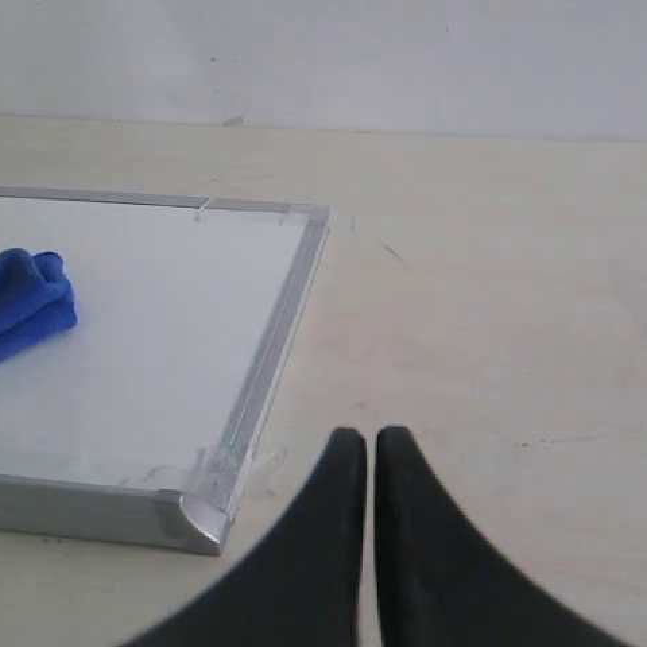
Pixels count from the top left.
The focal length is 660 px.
the whiteboard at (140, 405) approach-axis distance ahead of gripper	209 millimeters.
the blue cloth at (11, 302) left or right of hand	Left.
sideways move to the whiteboard	Left: 123 millimeters.
axial distance tip to the blue cloth	253 millimeters.
